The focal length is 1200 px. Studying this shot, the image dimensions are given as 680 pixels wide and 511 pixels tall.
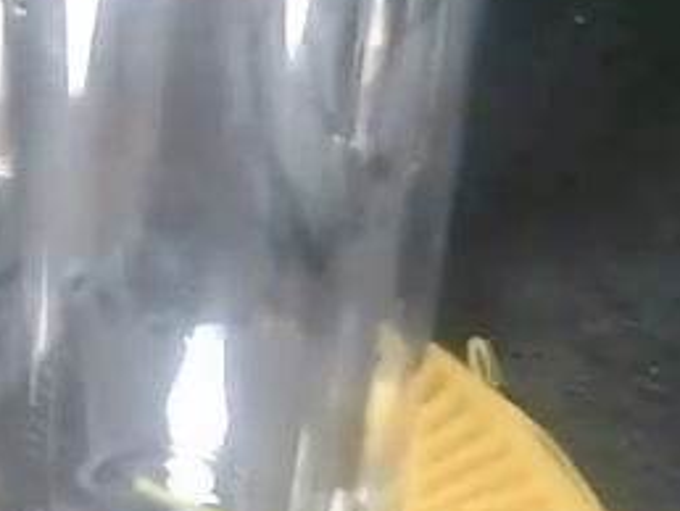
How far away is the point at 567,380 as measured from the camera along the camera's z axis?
0.15 metres

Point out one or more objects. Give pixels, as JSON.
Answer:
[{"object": "clear capless bottle", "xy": [209, 82]}]

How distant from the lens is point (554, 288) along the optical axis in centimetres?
15.0

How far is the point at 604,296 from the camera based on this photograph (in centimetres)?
14.9

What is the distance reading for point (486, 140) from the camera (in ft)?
0.47

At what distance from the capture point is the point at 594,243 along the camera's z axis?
0.15m

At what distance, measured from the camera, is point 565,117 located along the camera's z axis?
0.463 feet

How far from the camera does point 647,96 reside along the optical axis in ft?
0.45

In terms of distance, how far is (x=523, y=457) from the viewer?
0.429 ft
